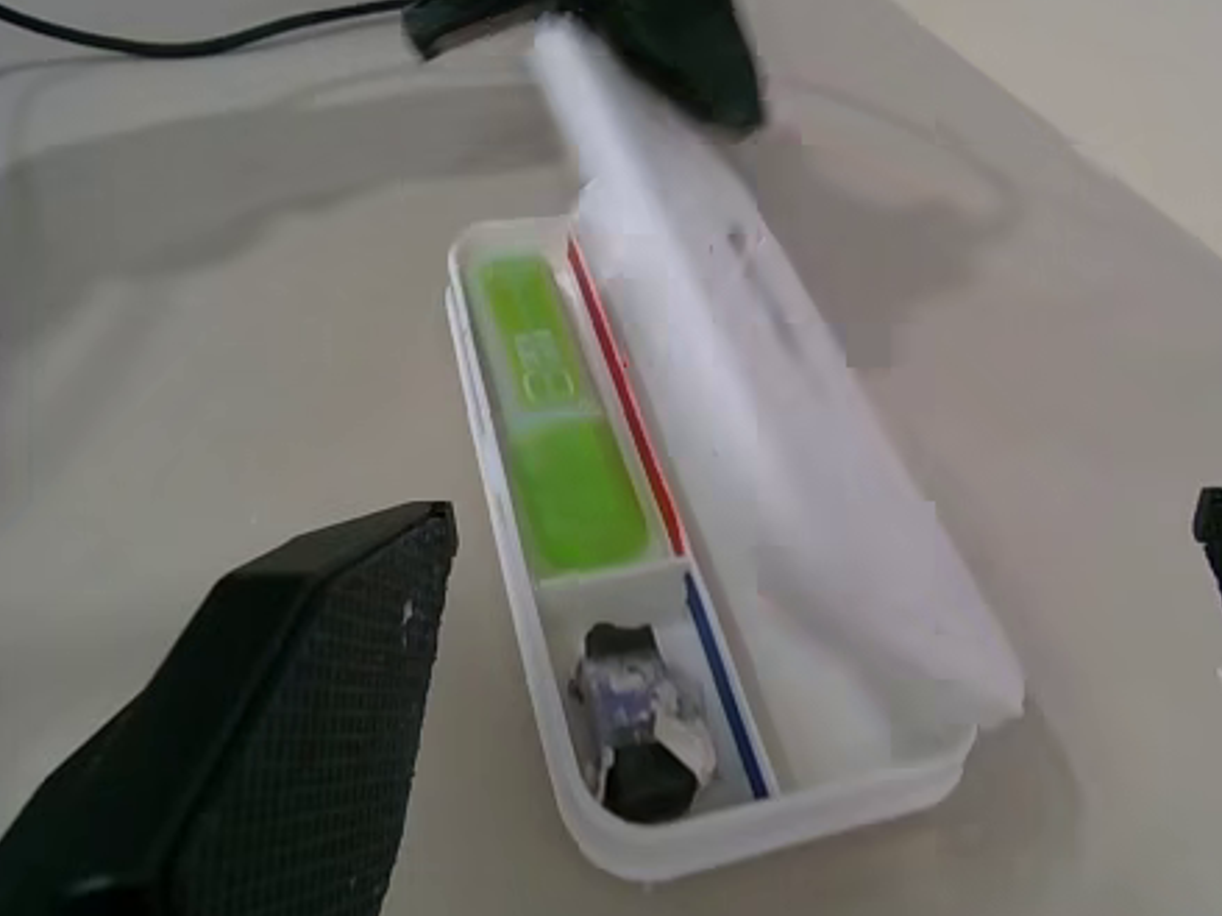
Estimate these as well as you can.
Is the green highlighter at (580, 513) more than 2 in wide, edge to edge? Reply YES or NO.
NO
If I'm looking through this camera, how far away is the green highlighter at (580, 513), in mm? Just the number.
260
